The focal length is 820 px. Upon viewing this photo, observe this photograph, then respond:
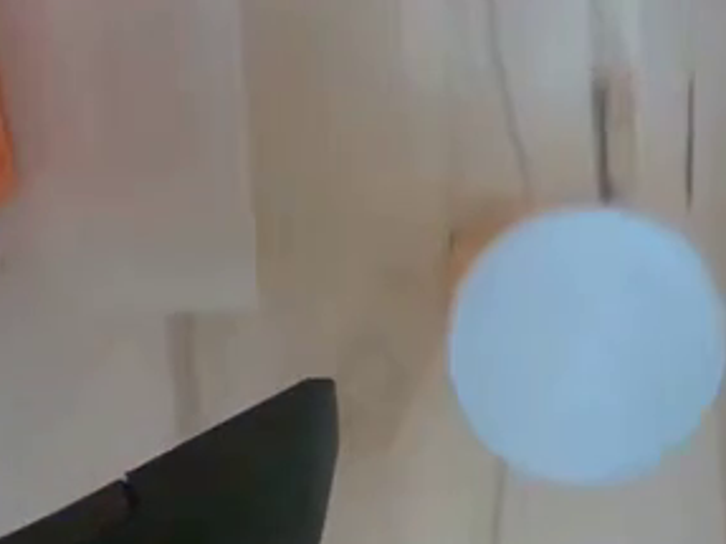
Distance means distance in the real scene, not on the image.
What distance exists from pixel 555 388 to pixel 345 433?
82mm

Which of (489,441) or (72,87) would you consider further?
(72,87)

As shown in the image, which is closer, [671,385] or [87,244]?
[671,385]

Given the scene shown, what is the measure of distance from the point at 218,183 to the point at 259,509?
0.117 metres

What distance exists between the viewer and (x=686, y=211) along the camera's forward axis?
0.608ft

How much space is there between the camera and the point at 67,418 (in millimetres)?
200

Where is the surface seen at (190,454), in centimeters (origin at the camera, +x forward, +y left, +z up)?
(8.4, 1.6, -1.8)

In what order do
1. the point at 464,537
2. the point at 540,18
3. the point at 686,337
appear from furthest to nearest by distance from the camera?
the point at 464,537
the point at 540,18
the point at 686,337

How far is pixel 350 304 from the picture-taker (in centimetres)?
19.3

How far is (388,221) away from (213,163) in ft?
0.132

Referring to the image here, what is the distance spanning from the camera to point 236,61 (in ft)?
0.606

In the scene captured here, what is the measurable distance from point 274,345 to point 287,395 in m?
0.094

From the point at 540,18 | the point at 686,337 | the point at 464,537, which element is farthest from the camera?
the point at 464,537

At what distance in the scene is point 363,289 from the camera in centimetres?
19.2

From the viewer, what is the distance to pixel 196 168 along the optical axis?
189 mm

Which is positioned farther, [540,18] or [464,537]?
[464,537]

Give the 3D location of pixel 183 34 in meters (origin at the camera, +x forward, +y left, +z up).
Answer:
(0.184, 0.038, 0.051)

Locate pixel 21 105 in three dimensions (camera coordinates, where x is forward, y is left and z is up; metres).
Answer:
(0.188, 0.071, 0.036)

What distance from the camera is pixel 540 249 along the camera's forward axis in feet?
0.406

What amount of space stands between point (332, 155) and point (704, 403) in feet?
0.324

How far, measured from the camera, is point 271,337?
0.639 feet

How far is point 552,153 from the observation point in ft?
0.606

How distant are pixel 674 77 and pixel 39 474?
0.172 metres
